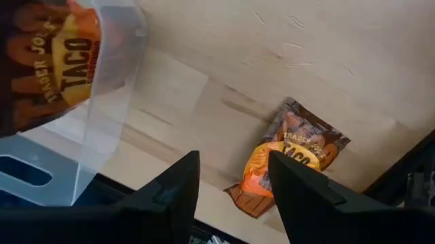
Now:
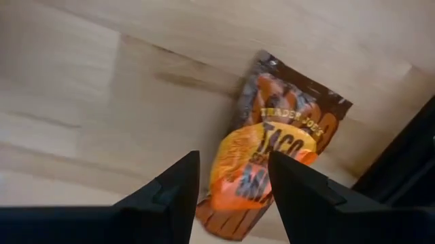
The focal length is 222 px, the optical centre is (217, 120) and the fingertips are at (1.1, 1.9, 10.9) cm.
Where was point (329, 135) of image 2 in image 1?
[331, 159]
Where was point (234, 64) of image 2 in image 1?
[271, 102]
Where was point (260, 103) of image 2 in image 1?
[284, 129]
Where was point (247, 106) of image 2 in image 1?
[275, 129]
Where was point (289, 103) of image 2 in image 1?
[303, 132]
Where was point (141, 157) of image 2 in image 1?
[202, 149]
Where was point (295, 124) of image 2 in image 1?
[305, 146]
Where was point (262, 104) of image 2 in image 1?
[285, 130]
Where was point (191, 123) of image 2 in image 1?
[237, 133]
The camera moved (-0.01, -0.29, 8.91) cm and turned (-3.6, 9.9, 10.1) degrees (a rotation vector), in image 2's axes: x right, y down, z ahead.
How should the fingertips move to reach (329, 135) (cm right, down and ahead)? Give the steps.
Match in image 1: (331, 159)
Lens distortion: small
With the camera's turn undone = (331, 159) rotated by (3.6, -9.9, -10.1) degrees = (289, 127)
Parallax in x = 289 - 329 = -40 px
Pixels from centre = 289 - 217 = 72 px
Depth = (focal length * move right - pixels from centre * move ahead) / parallax = (222 * (-0.01) - 72 * 8.91) / (-40) = (-2.22 - 641.52) / (-40) = -643.74 / (-40) = 16.1 cm
Right of the camera ≈ 8.3 cm
Down from the camera ≈ 1.1 cm
From the fingertips = (right, down, depth) - fingertips = (8.3, 1.1, 16.1) - (1.1, 1.9, 10.9) = (7.2, -0.8, 5.2) cm
Between the fingers? no
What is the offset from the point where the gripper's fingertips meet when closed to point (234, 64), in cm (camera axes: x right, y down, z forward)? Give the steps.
Match in image 1: (271, 102)
Lens distortion: small
With the camera's turn undone = (271, 102) rotated by (3.6, -9.9, -10.1) degrees = (227, 83)
Parallax in y = 83 - 64 = 19 px
Pixels from centre = 83 - 120 = -37 px
Depth = (focal length * move down - pixels from centre * move ahead) / parallax = (222 * (-0.29) - (-37) * 8.91) / 19 = (-64.38 - (-329.67)) / 19 = 265.29 / 19 = 14.0 cm
Right of the camera = (x - centre x) * depth / focal length = (234 - 217) * 14.0 / 222 = 1.1 cm
Down from the camera = (y - centre y) * depth / focal length = (64 - 120) * 14.0 / 222 = -3.5 cm
From the fingertips = (right, down, depth) - fingertips = (1.1, -3.5, 14.0) - (1.1, 1.9, 10.9) = (0.0, -5.4, 3.1) cm
Between the fingers? no
